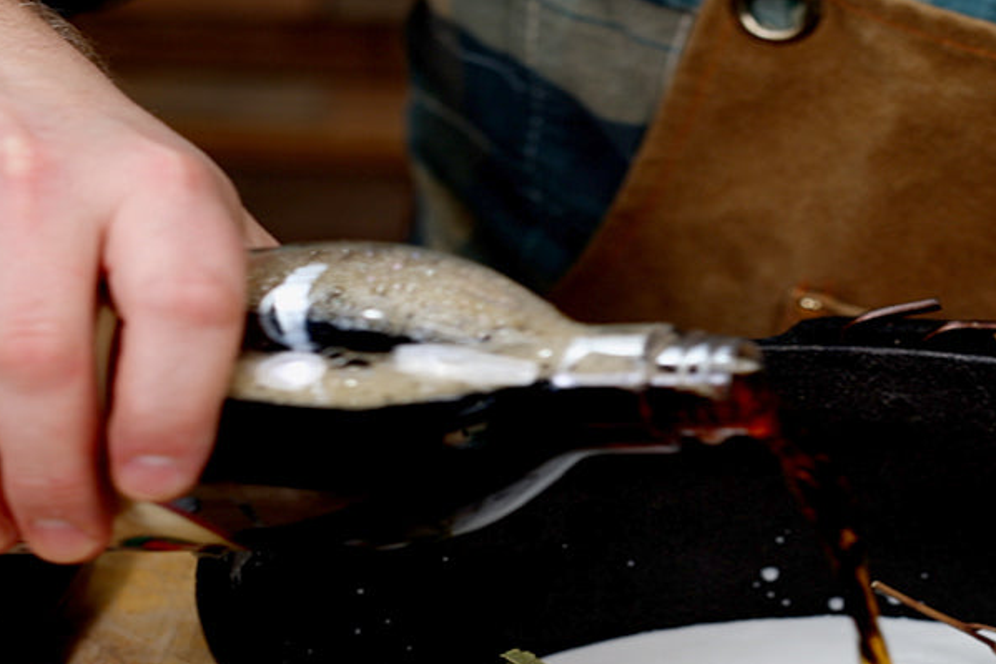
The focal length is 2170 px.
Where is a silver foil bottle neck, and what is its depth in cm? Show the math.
Pixel: (655, 360)
Opposite edges: (561, 361), (760, 361)
Apparent span = 760 - 561 = 199 px
Physical span ≈ 5.2 cm
Depth = focal length × physical span / apparent span = 2170 × 5.2 / 199 = 56.7 cm
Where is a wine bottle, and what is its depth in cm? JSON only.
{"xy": [293, 430], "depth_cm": 57.8}
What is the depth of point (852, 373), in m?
0.76
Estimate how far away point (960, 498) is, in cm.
80.2
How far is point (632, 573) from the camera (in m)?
0.81
